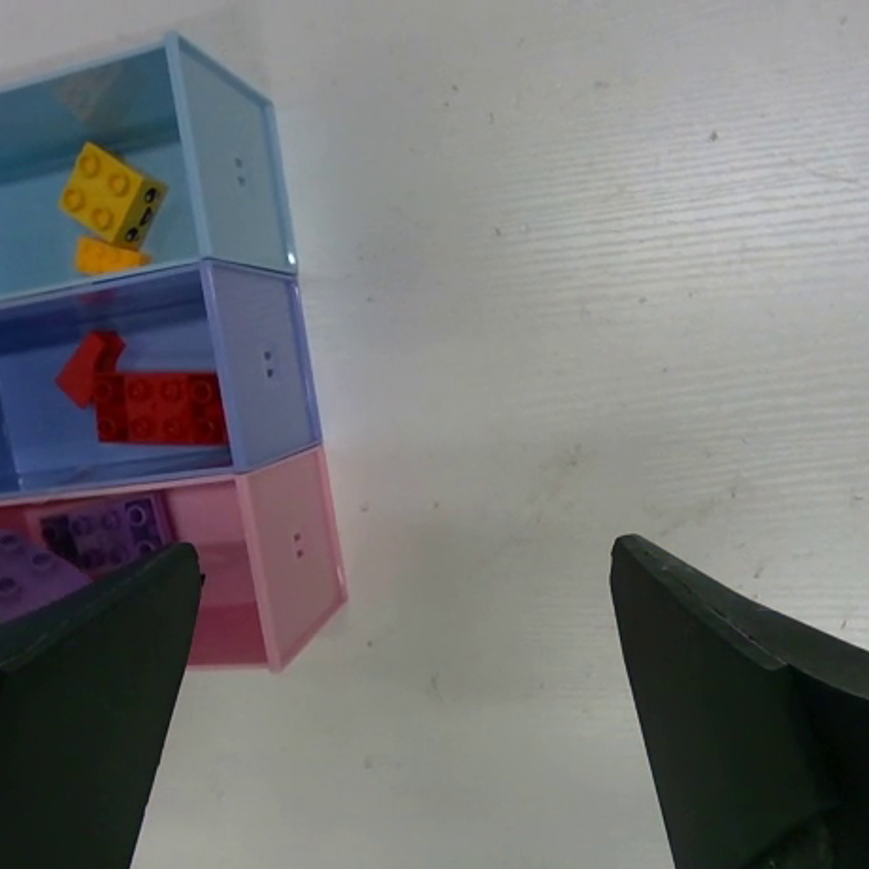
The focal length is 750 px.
The small red lego at (97, 357) sideways from the fingers: how far (cm)? Format: JSON Positive means right. -> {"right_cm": -14.1}
How far is the yellow brick at (110, 196) in front of your fingers, counting only the direction they point (cm)? Format: JSON -> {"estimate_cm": 20.4}
How far should I advance the hand so its fingertips are level with the small red lego at (97, 357) (cm)? Format: JSON -> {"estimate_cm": 16.5}
Looking at the image, how far left or right of the fingertips is the purple brick at (0, 575) (cm)? Format: JSON Count right as positive. -> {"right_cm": -15.4}
sideways offset the yellow brick at (110, 196) vs gripper
Measure in cm. Format: JSON Positive means right. -> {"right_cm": -12.8}
